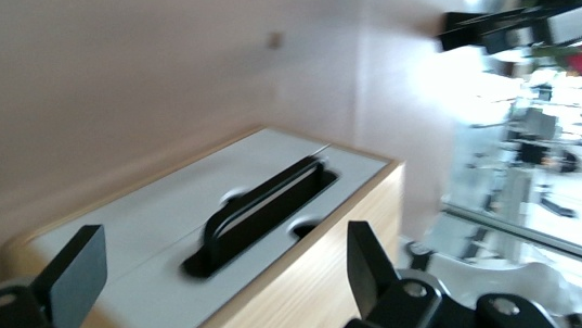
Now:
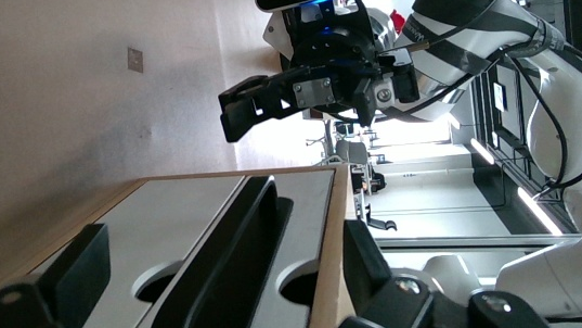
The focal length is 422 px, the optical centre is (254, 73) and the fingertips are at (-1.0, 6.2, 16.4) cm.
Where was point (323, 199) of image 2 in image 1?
[360, 183]
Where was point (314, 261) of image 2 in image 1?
[322, 218]
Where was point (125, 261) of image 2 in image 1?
[224, 179]
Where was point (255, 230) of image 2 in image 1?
[308, 185]
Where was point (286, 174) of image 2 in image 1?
[352, 154]
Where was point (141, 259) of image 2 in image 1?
[231, 181]
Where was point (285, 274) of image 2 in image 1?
[301, 219]
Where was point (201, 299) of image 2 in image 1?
[236, 214]
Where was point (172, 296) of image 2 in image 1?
[224, 208]
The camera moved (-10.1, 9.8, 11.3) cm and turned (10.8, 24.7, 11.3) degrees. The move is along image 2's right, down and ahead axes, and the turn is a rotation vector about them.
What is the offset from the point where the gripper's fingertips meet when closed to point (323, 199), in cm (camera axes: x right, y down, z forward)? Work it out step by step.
In image 1: (360, 183)
Lens distortion: small
With the camera's turn undone = (360, 183) rotated by (-10.8, -24.7, -11.3) degrees = (205, 264)
Shift in x = 205 - 323 = -118 px
Pixels from centre = 205 - 254 = -49 px
Depth = (focal length × move right - pixels from centre × move ahead) / shift = (422 × (-10.1) - (-49) × 11.3) / (-118) = (-4262.2 - (-553.7)) / (-118) = -3708.5 / (-118) = 31.4 cm
Right of the camera = (x - centre x) × depth / focal length = (323 - 254) × 31.4 / 422 = 5.1 cm
Down from the camera = (y - centre y) × depth / focal length = (199 - 73) × 31.4 / 422 = 9.4 cm
Offset = (right, down, depth) - fingertips = (5.1, 9.4, 31.4) - (-1.0, 6.2, 16.4) = (6.1, 3.2, 15.0) cm
Is that point where the fingertips would close? no
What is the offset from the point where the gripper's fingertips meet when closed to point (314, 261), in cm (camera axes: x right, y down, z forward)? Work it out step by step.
In image 1: (322, 218)
Lens distortion: small
With the camera's turn undone = (322, 218) rotated by (-10.8, -24.7, -11.3) degrees = (174, 317)
Shift in x = 174 - 314 = -140 px
Pixels from centre = 174 - 254 = -80 px
Depth = (focal length × move right - pixels from centre × move ahead) / shift = (422 × (-10.1) - (-80) × 11.3) / (-140) = (-4262.2 - (-904)) / (-140) = -3358.2 / (-140) = 24.0 cm
Right of the camera = (x - centre x) × depth / focal length = (314 - 254) × 24.0 / 422 = 3.4 cm
Down from the camera = (y - centre y) × depth / focal length = (261 - 73) × 24.0 / 422 = 10.7 cm
Offset = (right, down, depth) - fingertips = (3.4, 10.7, 24.0) - (-1.0, 6.2, 16.4) = (4.4, 4.5, 7.6) cm
Is that point where the fingertips would close? no
